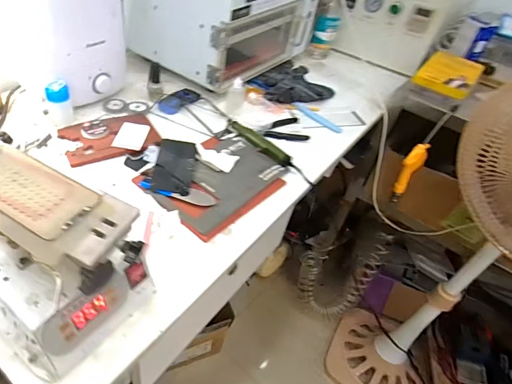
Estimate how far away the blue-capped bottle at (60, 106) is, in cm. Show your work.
Opposite edges: (54, 80), (63, 126)
Physical size: about 8.7 cm
Size in the image = sqrt((63 - 54)^2 + (126 - 80)^2) = 47 px
Focal length: about 370 px
Depth = focal length * physical size / size in the image = 370 * 8.7 / 47 = 68.5 cm
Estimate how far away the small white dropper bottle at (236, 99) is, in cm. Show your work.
Opposite edges: (242, 79), (227, 115)
Physical size: about 7.6 cm
Size in the image = sqrt((242 - 227)^2 + (115 - 79)^2) = 39 px
Depth = focal length * physical size / size in the image = 370 * 7.6 / 39 = 72.1 cm
